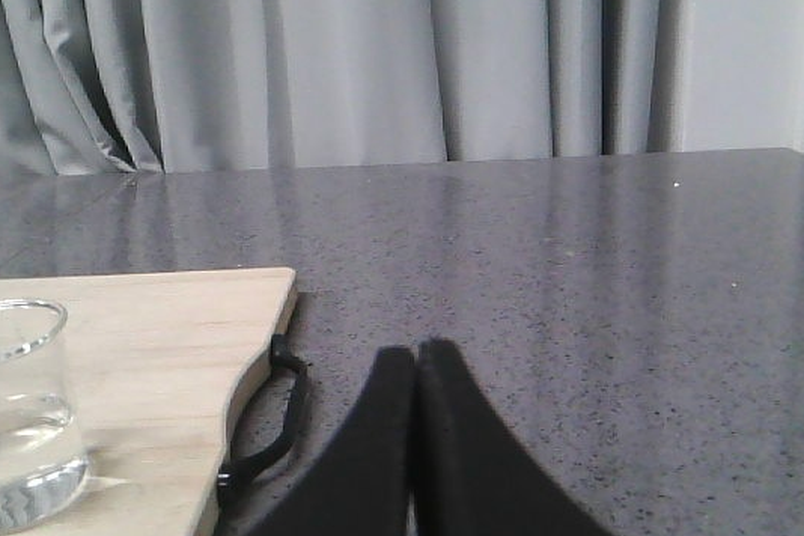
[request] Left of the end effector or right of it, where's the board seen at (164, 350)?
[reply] left
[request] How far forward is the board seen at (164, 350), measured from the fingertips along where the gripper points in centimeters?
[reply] 20.8 centimeters
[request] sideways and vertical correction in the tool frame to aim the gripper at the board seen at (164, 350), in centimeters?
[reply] 12.1 centimeters left, 12.2 centimeters down
